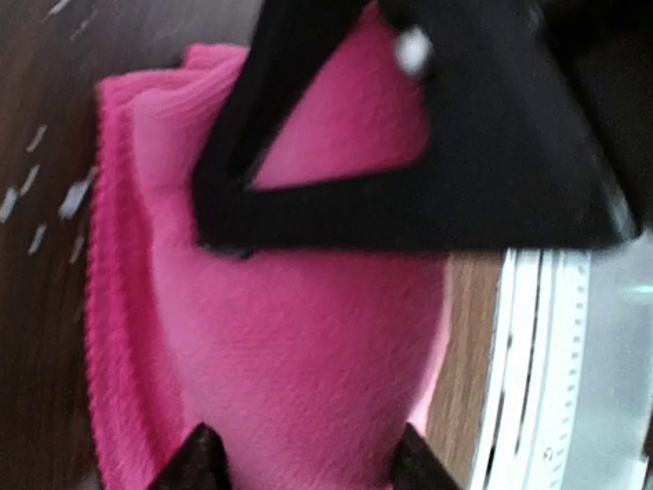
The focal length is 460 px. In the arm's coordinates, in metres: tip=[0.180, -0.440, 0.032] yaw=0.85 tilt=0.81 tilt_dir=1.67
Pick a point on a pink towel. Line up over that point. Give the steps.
Pink towel: at (304, 352)
Spot straight below the gripper: (300, 447)
Offset right in the image: about -0.010 m
Offset up in the image: about 0.025 m
Image right, in the arm's axes = (cos(yaw), sin(yaw)) = (cos(0.85), sin(0.85)) = (0.660, 0.751)
Image up, in the arm's axes = (-sin(yaw), cos(yaw)) = (-0.751, 0.660)
Move = offset right * image right + offset up * image up = -0.010 * (0.660, 0.751) + 0.025 * (-0.751, 0.660) = (-0.025, 0.009) m
Goal = tip + move = (0.180, -0.440) + (-0.025, 0.009) = (0.155, -0.431) m
Distance to move = sqrt((-0.025)^2 + 0.009^2) = 0.027 m
Lined up to begin with (within 0.02 m)? 0.027 >= 0.02, so no
